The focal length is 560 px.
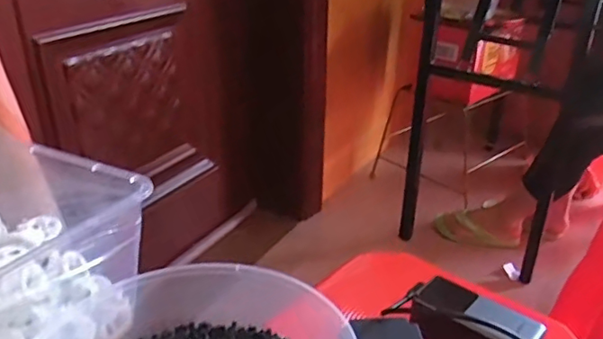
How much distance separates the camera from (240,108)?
157.9 cm

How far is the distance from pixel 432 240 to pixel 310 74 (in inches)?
23.38

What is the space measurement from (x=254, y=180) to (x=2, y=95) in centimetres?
105.6

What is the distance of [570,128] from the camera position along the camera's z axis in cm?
125.6

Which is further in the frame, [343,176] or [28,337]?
[343,176]

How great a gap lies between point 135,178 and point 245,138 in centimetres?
111.4

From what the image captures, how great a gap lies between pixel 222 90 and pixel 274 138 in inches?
7.77

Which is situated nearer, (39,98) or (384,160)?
(39,98)

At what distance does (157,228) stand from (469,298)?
1244mm

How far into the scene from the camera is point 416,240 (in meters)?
1.62

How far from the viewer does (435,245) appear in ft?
5.29

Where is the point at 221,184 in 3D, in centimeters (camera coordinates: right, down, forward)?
(-22.3, 4.7, 165.2)

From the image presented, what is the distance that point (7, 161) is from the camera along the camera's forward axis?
643 millimetres

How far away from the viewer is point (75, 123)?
112.1 cm

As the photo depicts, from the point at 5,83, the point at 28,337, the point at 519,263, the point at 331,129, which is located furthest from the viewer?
the point at 331,129

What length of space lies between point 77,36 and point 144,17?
168mm

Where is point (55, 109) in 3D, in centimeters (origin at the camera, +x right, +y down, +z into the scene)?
(-43.7, -10.6, 107.1)

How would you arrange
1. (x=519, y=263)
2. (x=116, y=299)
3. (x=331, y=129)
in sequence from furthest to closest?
(x=331, y=129) → (x=519, y=263) → (x=116, y=299)

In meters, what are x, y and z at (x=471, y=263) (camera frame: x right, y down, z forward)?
(0.499, 0.275, 1.587)

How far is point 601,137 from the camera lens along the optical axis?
3.964 ft

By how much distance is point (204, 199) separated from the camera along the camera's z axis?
1.66 meters

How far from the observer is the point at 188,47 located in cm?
134.4
